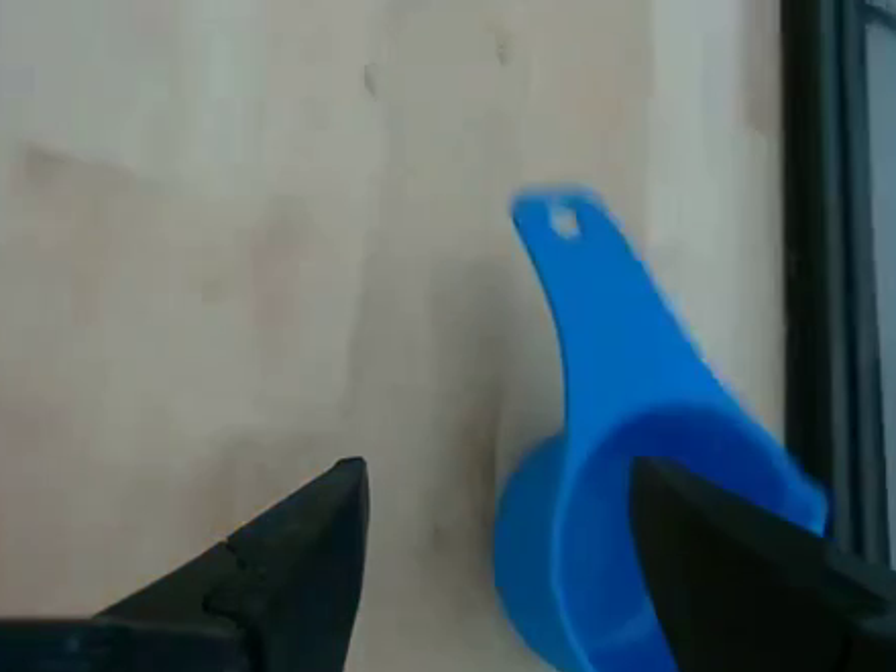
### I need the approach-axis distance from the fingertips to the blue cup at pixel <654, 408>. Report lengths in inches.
roughly 2.1 in

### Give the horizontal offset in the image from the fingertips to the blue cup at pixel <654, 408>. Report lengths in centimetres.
right 4.4 cm

